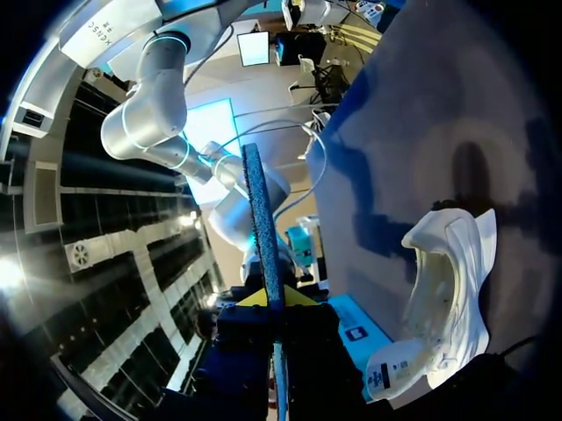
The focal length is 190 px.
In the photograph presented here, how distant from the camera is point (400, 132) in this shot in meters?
0.244

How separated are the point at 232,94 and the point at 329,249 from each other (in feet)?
7.001

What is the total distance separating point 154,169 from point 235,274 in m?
4.205

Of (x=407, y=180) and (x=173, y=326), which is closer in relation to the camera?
(x=407, y=180)

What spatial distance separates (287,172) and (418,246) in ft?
6.897

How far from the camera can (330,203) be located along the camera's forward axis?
2.365 feet

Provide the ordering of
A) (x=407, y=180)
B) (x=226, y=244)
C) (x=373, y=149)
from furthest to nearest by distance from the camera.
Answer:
(x=226, y=244)
(x=373, y=149)
(x=407, y=180)

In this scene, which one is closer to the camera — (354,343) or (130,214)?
(354,343)

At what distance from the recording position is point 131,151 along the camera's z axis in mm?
269

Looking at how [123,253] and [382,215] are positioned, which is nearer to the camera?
[382,215]

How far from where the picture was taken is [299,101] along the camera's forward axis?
1.671 metres

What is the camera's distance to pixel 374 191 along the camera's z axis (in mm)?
384

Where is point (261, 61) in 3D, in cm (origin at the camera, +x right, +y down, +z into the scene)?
(-24.2, -203.2, 184.0)

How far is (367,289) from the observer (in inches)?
19.15

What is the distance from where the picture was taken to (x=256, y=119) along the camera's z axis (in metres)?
1.952

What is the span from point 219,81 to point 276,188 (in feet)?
7.826

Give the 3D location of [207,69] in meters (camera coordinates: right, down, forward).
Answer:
(-0.987, -1.998, 1.834)

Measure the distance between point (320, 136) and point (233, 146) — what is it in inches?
49.90

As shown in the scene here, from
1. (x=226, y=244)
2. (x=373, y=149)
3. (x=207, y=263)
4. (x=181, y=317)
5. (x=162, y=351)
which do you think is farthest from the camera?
(x=207, y=263)

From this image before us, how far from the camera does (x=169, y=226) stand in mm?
4887

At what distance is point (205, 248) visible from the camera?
20.656 feet

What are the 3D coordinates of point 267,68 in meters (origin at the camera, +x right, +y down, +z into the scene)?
(-0.158, -1.917, 1.883)

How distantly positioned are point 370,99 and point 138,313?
190.91 inches
